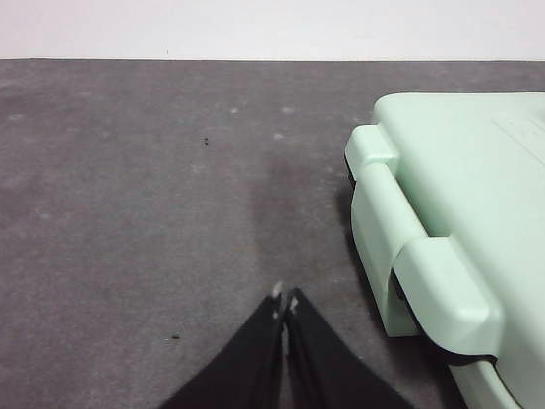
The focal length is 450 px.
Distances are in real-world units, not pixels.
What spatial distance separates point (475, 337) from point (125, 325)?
18.7 centimetres

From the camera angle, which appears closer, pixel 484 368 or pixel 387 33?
pixel 484 368

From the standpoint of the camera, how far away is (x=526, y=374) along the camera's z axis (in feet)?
0.52

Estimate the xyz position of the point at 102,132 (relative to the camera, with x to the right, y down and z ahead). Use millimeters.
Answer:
(-175, -75, 468)

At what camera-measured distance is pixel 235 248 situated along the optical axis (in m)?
0.32

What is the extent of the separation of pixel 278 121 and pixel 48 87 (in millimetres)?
301

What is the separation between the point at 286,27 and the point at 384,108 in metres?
0.41

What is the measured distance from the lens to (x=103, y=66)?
646 mm

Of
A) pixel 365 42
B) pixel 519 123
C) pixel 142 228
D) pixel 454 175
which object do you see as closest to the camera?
pixel 454 175

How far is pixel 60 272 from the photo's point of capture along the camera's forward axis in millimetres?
297

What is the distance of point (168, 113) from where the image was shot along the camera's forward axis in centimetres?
51.4

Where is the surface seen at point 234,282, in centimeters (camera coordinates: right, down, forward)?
(-2.5, 5.1, 29.2)

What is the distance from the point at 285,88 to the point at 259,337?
1.735 feet

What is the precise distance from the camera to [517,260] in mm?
181

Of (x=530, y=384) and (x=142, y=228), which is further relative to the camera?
(x=142, y=228)

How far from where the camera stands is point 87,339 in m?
0.25

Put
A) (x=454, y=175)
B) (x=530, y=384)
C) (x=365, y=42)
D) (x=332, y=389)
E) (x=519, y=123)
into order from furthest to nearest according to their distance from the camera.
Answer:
(x=365, y=42) > (x=519, y=123) > (x=454, y=175) > (x=530, y=384) > (x=332, y=389)

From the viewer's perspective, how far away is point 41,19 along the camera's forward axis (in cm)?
63.7

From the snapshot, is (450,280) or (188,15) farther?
(188,15)

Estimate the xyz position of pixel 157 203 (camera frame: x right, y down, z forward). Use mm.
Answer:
(-93, -1, 365)

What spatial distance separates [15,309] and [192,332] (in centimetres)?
10.7

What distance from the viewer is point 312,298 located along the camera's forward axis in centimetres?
28.2

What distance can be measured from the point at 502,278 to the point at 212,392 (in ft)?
0.47
